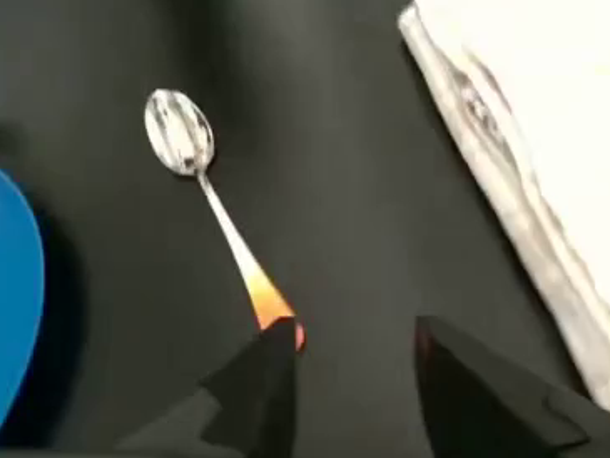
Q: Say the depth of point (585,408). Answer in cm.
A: Roughly 6.6 centimeters.
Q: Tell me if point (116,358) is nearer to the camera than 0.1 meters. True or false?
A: False.
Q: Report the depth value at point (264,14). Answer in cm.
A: Roughly 35.8 centimeters.
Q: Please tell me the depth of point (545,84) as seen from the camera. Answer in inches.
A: Roughly 9.6 inches.
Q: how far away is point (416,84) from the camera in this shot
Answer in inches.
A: Roughly 12.1 inches.
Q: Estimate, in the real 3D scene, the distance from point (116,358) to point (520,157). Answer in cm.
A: Roughly 21.0 centimeters.
